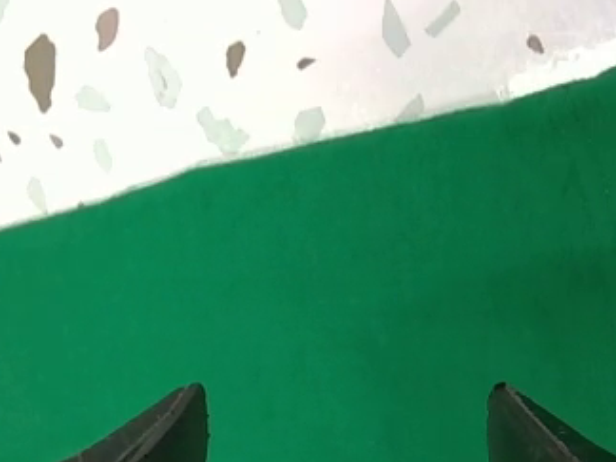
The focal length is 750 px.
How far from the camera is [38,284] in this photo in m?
0.280

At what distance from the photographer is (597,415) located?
0.196 m

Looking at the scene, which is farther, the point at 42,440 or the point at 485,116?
the point at 42,440

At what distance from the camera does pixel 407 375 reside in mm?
219

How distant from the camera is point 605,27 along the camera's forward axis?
0.601 ft

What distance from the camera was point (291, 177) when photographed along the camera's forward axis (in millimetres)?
227

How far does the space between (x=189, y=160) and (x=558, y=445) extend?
16.6cm

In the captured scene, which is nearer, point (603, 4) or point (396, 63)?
point (603, 4)

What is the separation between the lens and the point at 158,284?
25.5 cm

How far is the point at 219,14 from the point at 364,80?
0.164 ft

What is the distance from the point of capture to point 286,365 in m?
0.238

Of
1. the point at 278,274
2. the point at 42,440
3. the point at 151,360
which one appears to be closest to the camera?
the point at 278,274

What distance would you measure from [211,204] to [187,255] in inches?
0.80

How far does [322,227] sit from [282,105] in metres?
0.037

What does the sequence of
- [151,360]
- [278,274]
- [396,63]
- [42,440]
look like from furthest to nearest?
[42,440], [151,360], [278,274], [396,63]

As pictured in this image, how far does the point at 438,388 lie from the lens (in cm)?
21.5

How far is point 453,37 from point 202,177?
8.9 centimetres

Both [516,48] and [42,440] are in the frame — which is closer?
[516,48]

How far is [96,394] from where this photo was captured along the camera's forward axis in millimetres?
276

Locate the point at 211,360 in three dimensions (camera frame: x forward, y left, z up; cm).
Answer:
(25.0, 3.2, -4.3)

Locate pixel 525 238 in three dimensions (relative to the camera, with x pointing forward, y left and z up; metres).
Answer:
(0.198, -0.058, -0.002)

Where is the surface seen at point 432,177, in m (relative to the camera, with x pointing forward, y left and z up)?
(0.207, -0.034, 0.014)
